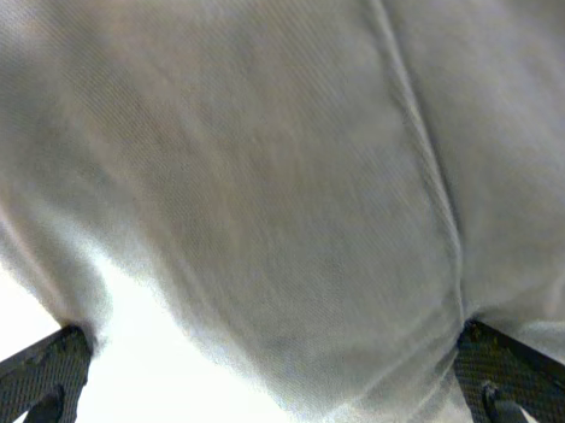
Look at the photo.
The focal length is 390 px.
> The cloth at (343, 159) sits on which side of the fingers, left or right? Tell me briefly.
To reach the cloth at (343, 159), the hand has to go right.
> According to the camera on the gripper, do we move up or down to point at the cloth at (343, 159)? Tell me briefly.
In image space, the end effector points at the cloth at (343, 159) after moving up.
